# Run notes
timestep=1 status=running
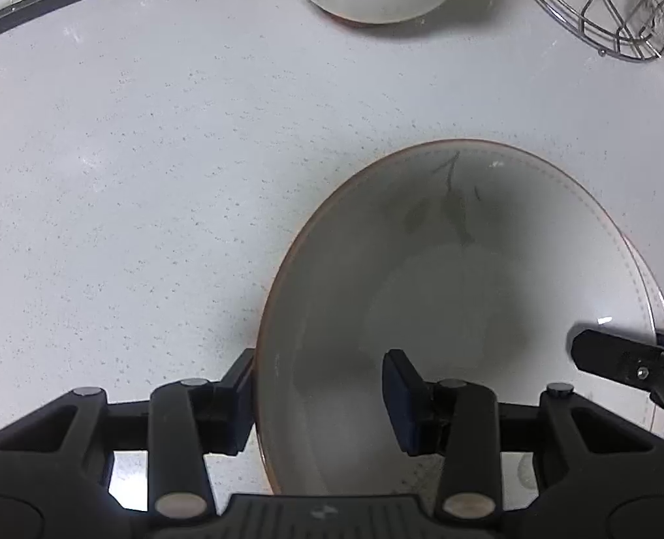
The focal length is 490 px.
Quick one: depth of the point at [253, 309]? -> 22.3 cm
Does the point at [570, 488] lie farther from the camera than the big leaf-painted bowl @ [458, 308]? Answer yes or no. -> no
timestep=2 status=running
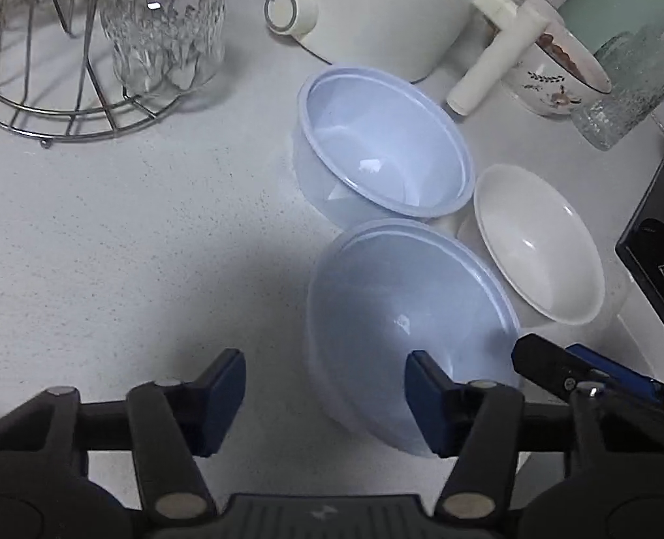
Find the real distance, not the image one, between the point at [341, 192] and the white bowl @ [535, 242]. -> 16.9 cm
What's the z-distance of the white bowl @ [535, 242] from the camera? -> 34.4 cm
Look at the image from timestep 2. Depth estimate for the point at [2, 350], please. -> 17.6 cm
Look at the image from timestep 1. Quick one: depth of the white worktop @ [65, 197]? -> 22.0 cm
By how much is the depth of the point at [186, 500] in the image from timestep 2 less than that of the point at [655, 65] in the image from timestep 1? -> 24.9 cm
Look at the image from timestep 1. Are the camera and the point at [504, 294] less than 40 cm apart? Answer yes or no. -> yes
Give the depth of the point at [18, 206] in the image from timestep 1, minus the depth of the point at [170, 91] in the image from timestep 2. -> -6.5 cm
